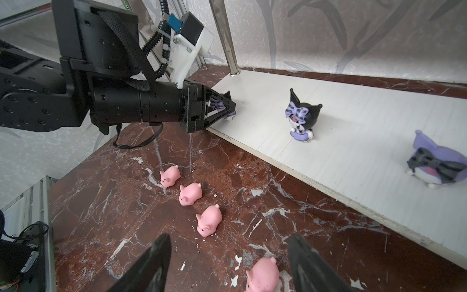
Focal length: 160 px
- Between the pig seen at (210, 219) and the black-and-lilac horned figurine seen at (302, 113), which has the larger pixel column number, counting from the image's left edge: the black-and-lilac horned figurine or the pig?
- the black-and-lilac horned figurine
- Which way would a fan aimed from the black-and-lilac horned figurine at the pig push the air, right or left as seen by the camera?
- left
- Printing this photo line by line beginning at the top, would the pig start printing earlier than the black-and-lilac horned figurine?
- no
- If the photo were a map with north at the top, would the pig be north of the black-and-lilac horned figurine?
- no
